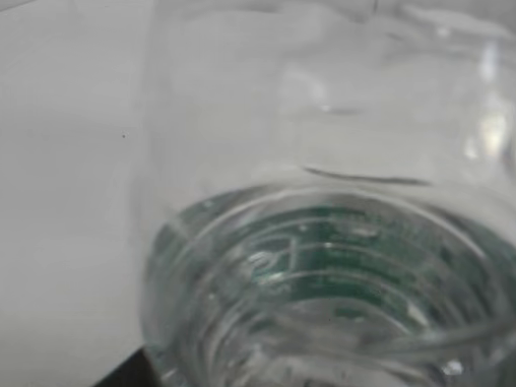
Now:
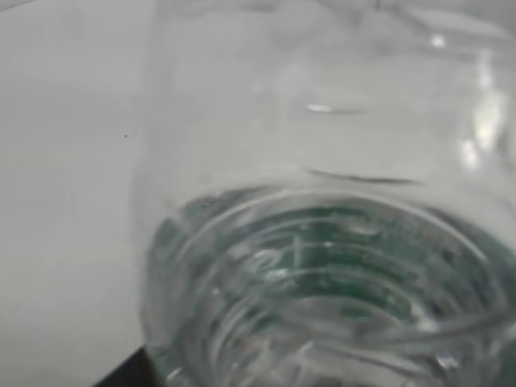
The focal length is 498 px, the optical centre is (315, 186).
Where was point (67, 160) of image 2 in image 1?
[65, 160]
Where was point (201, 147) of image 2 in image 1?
[201, 147]
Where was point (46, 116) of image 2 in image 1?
[44, 115]
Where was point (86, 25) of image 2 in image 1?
[85, 26]
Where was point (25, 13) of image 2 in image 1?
[23, 14]
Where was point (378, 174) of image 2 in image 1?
[379, 173]
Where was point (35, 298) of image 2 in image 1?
[33, 297]
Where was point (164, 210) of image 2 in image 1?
[162, 214]
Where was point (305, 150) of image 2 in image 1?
[305, 149]
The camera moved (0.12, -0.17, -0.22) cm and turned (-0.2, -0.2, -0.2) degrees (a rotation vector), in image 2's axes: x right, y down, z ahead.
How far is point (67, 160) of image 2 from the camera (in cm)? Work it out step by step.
Match in image 1: (65, 160)
Lens distortion: small
Corrected for the turn = (65, 160) rotated by (0.2, 0.2, 0.2) degrees = (67, 157)
Disparity in y = 157 − 160 = -3 px, too small to triangulate
Estimated depth ≈ 29.2 cm
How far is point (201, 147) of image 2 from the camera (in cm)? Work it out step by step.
Match in image 1: (201, 147)
Lens distortion: small
Corrected for the turn = (201, 147) rotated by (0.2, 0.2, 0.2) degrees = (203, 145)
Disparity in x = 203 − 201 = 2 px, too small to triangulate
Estimated depth ≈ 31.6 cm
